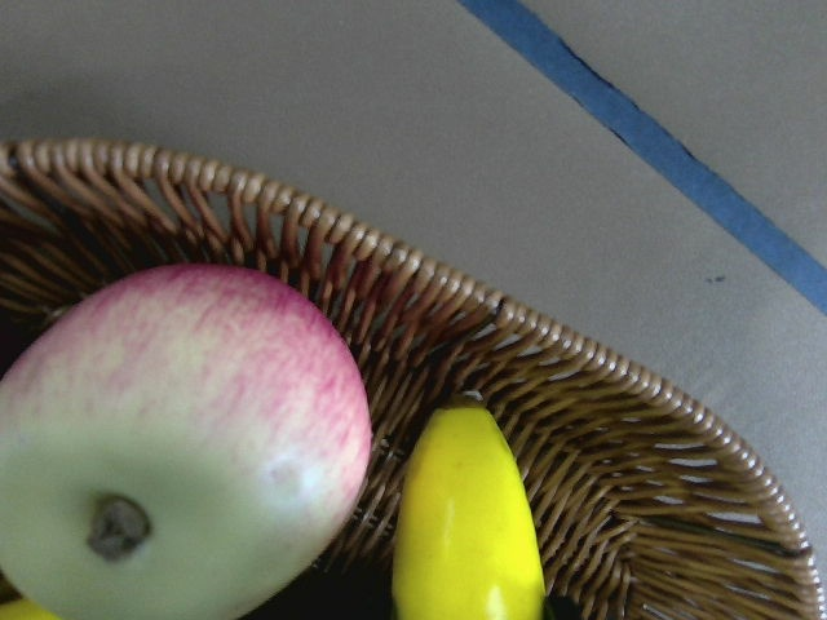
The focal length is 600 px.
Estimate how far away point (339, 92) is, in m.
0.163
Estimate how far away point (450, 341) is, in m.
0.158
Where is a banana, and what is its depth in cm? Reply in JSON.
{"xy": [467, 556], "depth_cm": 12.5}
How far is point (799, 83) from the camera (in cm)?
16.3
